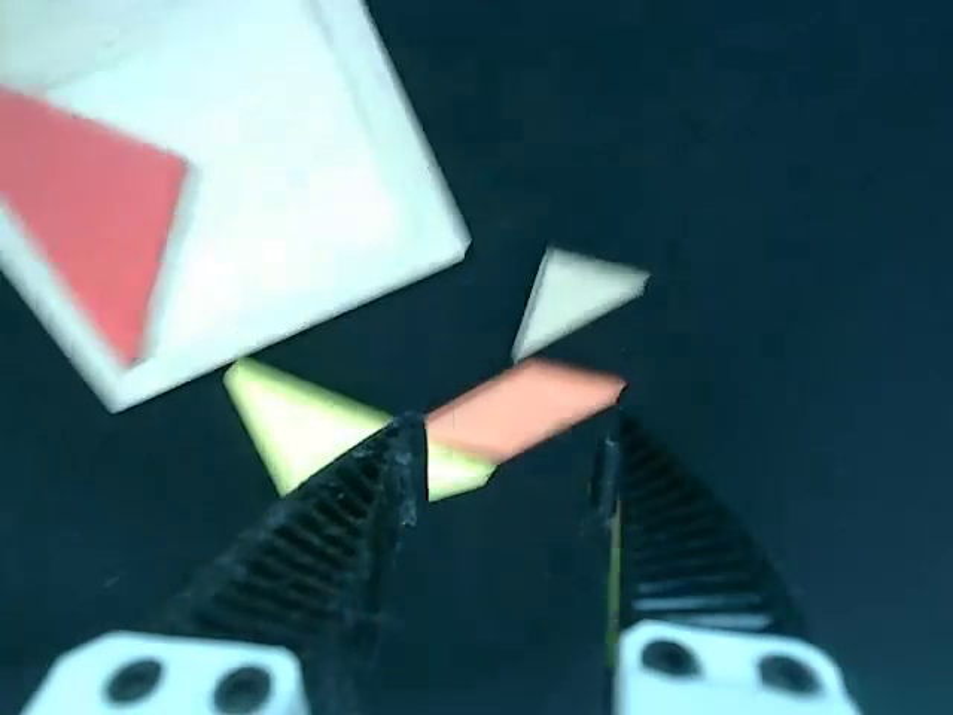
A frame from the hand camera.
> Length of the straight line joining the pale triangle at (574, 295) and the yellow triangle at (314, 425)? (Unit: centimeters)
10.0 centimeters
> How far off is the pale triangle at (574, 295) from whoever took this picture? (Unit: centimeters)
23.5 centimeters
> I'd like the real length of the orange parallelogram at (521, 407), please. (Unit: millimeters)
61 millimeters
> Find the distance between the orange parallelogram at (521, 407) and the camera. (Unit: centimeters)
24.5 centimeters
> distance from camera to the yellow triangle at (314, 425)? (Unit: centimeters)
23.2 centimeters
